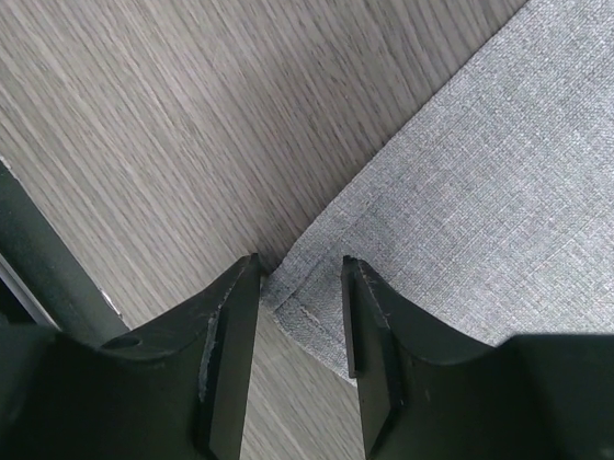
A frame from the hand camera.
The surface at (545, 135) closer than the surface at (141, 314)? Return a boolean. Answer: true
The surface at (322, 452) closer than the surface at (7, 98)? Return a boolean. Answer: false
Where along the depth axis is the surface at (459, 124), counting from the camera? Answer: 134mm
At what distance from the camera does the surface at (328, 19) appear? Answer: 127mm
Distance, the surface at (545, 135) to the surface at (7, 98)? Answer: 174mm
How far away does the surface at (448, 92) sit from the point where this was shot? Answer: 131mm
Find the real distance, not the image one, between the surface at (141, 314) and the surface at (459, 124). Answer: 131mm
